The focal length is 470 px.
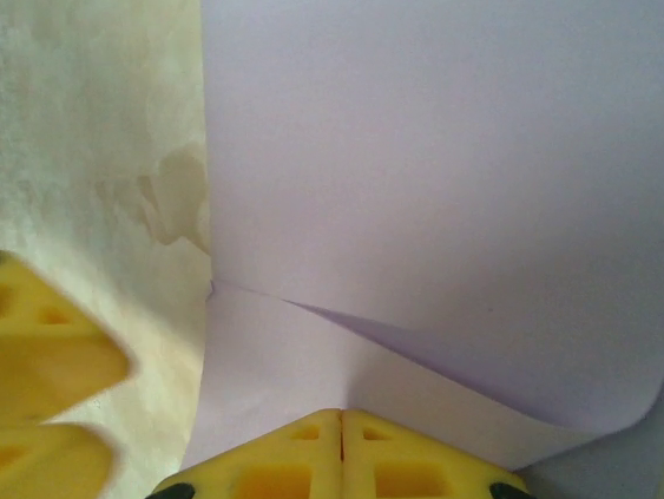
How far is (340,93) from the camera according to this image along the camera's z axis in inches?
3.29

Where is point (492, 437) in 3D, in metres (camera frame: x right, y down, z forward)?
(0.025, 0.029, 0.071)

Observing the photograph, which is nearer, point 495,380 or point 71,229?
point 495,380

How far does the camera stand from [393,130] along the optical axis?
7.7cm

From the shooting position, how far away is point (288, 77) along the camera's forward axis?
9.2cm

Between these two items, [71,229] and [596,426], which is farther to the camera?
[71,229]

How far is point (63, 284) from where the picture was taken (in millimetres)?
218

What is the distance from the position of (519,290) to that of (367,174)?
0.107ft

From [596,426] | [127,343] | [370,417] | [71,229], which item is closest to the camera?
[596,426]

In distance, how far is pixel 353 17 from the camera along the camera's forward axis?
79mm

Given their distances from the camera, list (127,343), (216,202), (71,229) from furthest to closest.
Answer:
(71,229) → (127,343) → (216,202)

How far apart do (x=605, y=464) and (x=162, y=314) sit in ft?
0.41

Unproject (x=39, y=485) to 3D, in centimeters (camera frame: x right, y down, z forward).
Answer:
(-4.8, 3.9, 7.6)

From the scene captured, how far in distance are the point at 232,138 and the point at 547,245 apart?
0.07m

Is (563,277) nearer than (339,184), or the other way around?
(563,277)

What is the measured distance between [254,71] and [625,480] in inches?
3.80

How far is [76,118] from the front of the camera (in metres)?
0.17

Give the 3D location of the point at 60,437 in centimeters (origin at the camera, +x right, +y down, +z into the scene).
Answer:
(-4.8, 3.3, 8.0)

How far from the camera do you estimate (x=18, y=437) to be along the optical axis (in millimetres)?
79

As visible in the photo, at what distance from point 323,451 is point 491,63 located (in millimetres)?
63

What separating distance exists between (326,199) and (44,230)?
0.636 feet

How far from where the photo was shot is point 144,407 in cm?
17.0

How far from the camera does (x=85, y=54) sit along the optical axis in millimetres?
160
